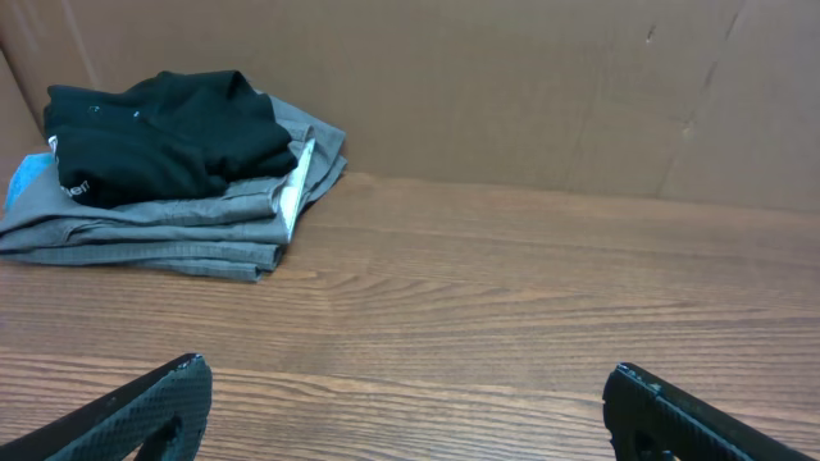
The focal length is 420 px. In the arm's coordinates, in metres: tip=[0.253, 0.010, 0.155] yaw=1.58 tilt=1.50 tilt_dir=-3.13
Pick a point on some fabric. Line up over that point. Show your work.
Fabric: pixel (167, 140)
Spot straight below the gripper: below the picture
Error right in the picture ≈ -0.229 m
Error up in the picture ≈ 0.316 m
Picture right, in the arm's axes = (cos(yaw), sin(yaw)) = (cos(1.58), sin(1.58)) = (-0.009, 1.000)
Picture up, in the arm's axes = (-sin(yaw), cos(yaw)) = (-1.000, -0.009)
Move = error right × picture right + error up × picture up = -0.229 × (-0.009, 1.000) + 0.316 × (-1.000, -0.009) = (-0.314, -0.232) m
New position = tip + move = (0.253, 0.010) + (-0.314, -0.232) = (-0.061, -0.222) m
Distance to move = √((-0.314)² + (-0.232)²) = 0.390 m
Lined up to begin with (within 0.02 m)? 0.390 ≥ 0.02, so no
